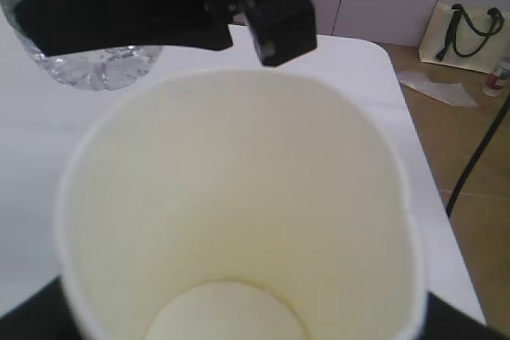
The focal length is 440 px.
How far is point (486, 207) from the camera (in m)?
1.335
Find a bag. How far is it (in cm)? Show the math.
Pixel: (462, 38)
Edge pixels: (460, 67), (470, 8)
Span in the image = √((470 - 460)² + (67 - 8)²) = 60 px
True span ≈ 25.5 cm
Distance from the camera = focal length · true span / span in the image = 440 · 25.5 / 60 = 187.0 cm
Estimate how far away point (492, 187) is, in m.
1.403
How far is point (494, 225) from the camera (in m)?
1.280
